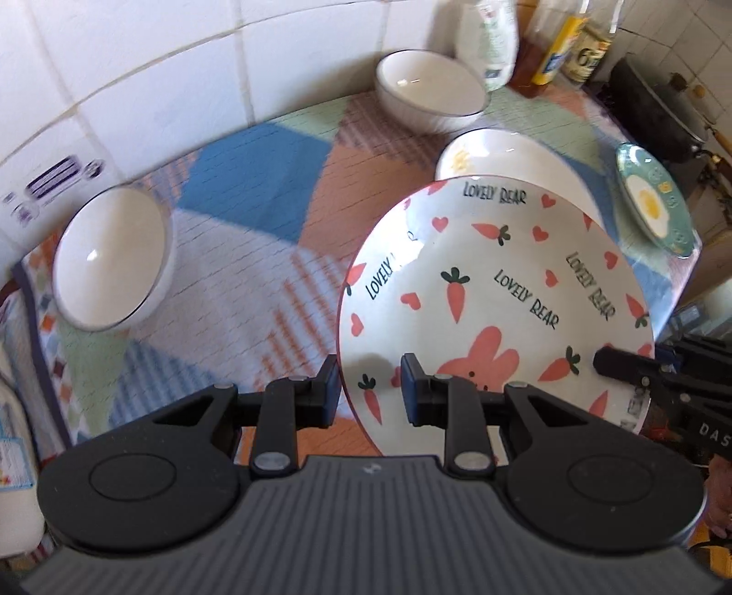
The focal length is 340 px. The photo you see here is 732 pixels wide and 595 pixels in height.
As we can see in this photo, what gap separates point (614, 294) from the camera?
0.577 ft

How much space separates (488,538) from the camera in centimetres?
4.0

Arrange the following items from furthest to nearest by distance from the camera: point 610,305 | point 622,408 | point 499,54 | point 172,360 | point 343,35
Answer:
point 499,54 → point 343,35 → point 172,360 → point 610,305 → point 622,408

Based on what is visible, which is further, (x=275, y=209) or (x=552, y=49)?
(x=552, y=49)

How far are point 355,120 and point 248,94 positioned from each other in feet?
0.392

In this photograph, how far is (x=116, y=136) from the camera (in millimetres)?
226

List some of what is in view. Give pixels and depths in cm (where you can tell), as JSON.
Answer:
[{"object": "patchwork cloth", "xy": [256, 238], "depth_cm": 28.6}, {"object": "white bowl", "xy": [110, 261], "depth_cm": 23.2}, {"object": "dark pot", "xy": [659, 110]}, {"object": "teal egg plate", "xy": [654, 202], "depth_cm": 39.7}]

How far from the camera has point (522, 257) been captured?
0.193 m

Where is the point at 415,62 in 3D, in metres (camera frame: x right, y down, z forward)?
(0.053, -0.252, 0.332)

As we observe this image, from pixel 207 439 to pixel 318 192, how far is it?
10.74 inches

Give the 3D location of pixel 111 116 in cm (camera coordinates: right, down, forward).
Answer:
(-22.2, -14.3, 20.5)

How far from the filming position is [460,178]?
0.188m

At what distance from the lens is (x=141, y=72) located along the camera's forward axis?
0.628ft

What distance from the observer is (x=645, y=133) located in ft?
1.485

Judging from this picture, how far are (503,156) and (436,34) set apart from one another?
17.4 cm

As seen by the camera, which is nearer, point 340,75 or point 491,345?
point 491,345

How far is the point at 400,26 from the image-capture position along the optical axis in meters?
0.297

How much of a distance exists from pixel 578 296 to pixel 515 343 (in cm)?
5.4
